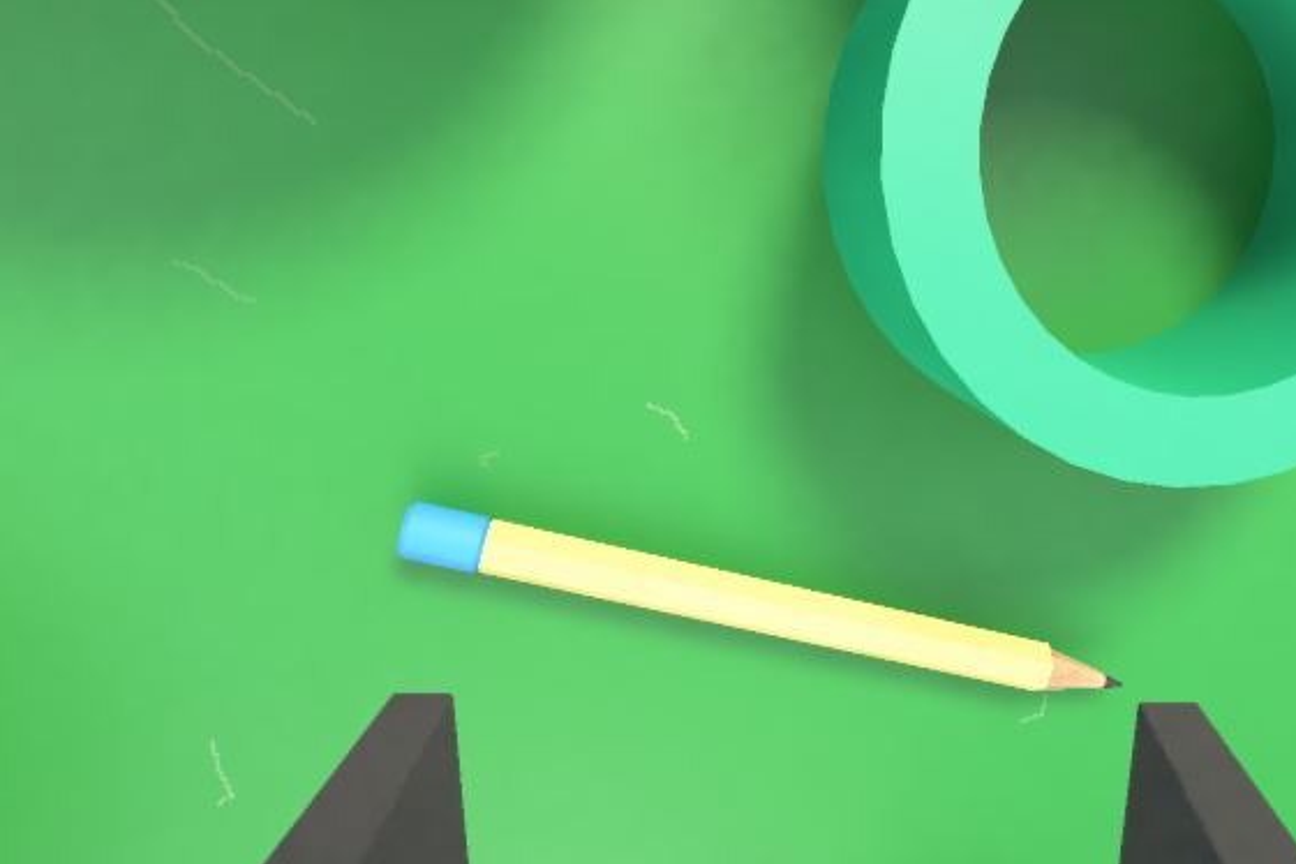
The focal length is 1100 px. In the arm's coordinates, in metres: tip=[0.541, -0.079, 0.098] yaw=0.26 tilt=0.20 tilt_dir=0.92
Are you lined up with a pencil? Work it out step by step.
Pencil: pixel (733, 599)
Spot straight below the gripper: (712, 501)
Offset right in the image ≈ 0.004 m
Offset up in the image ≈ -0.017 m
Image right, in the arm's axes = (cos(yaw), sin(yaw)) = (cos(0.26), sin(0.26)) = (0.966, 0.257)
Image up, in the arm's axes = (-sin(yaw), cos(yaw)) = (-0.257, 0.966)
Move = offset right × image right + offset up × image up = 0.004 × (0.966, 0.257) + (-0.017) × (-0.257, 0.966) = (0.008, -0.015) m
Target = tip + move = (0.541, -0.079) + (0.008, -0.015) = (0.549, -0.094) m
Length of the move = √(0.008² + (-0.015)²) = 0.017 m
Lined up (within 0.02 m)? 0.017 < 0.02, so yes
